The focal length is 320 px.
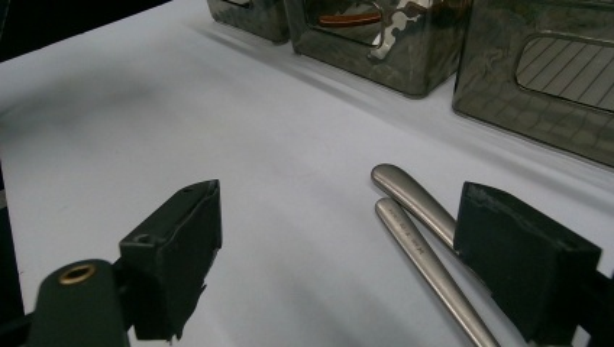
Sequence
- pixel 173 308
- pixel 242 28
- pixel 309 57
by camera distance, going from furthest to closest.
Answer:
pixel 242 28 → pixel 309 57 → pixel 173 308

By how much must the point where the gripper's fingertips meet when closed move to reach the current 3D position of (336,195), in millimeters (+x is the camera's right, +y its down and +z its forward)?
(8, 6, 66)

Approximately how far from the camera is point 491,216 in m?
0.080

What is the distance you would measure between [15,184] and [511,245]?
0.319 metres

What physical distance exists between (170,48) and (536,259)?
0.414m

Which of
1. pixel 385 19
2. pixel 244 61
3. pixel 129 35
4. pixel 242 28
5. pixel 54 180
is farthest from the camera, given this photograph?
pixel 129 35

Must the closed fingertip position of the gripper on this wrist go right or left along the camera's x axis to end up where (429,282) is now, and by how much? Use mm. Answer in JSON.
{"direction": "right", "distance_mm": 44}

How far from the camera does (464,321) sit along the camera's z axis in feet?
0.397

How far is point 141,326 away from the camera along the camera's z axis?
0.066 metres

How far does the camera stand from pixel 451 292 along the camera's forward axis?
0.422ft

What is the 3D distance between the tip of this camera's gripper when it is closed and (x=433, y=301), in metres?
0.067

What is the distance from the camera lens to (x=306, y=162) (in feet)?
0.661

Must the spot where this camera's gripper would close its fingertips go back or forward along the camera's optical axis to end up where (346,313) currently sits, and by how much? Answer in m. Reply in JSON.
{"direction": "forward", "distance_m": 0.021}

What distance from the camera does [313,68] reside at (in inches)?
11.17

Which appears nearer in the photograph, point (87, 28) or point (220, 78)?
point (220, 78)

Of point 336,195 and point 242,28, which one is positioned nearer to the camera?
point 336,195

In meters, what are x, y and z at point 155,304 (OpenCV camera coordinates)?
(-0.031, 0.027, 0.064)

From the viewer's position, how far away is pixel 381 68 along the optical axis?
0.234m

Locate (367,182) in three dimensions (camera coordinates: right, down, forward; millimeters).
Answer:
(35, 5, 182)

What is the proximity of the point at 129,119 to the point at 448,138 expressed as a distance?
260 mm

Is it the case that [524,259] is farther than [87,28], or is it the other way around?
[87,28]

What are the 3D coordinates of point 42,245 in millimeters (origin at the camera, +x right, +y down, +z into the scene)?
(-162, 44, 191)

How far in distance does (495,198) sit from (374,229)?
3.33 inches

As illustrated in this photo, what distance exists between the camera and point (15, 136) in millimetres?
291

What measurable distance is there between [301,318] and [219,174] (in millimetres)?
111

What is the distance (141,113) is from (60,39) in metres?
0.364

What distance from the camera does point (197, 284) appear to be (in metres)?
0.078
